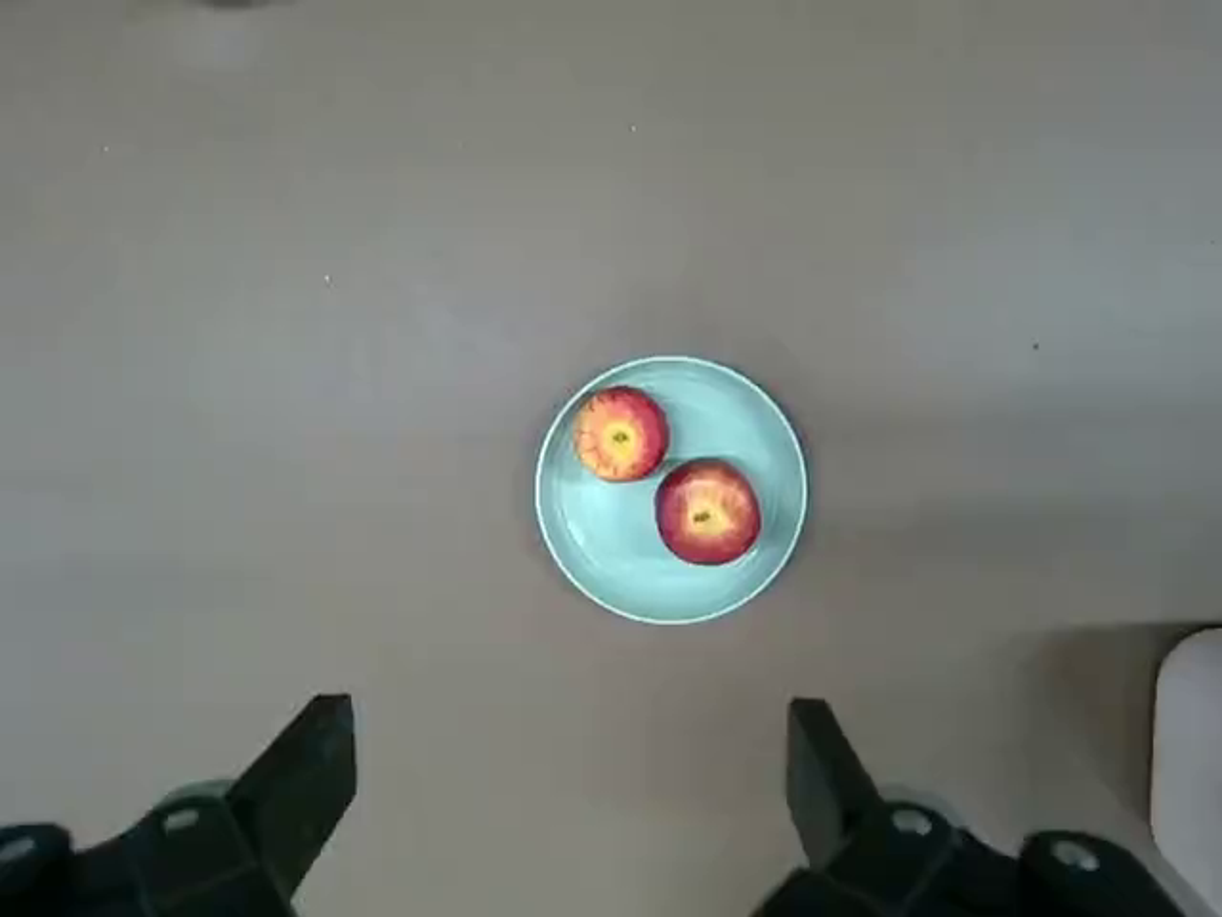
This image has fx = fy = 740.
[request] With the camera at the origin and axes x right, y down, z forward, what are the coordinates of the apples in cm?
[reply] (0.4, -2.4, 50.9)
